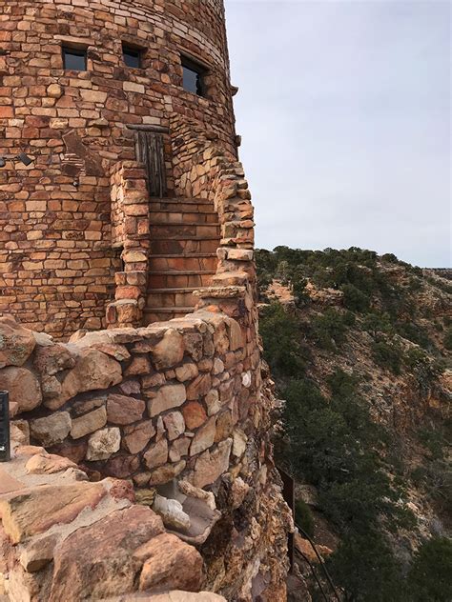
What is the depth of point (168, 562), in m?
1.281
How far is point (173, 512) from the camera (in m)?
2.293
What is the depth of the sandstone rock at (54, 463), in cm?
165.9
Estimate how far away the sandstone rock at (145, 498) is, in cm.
232.0
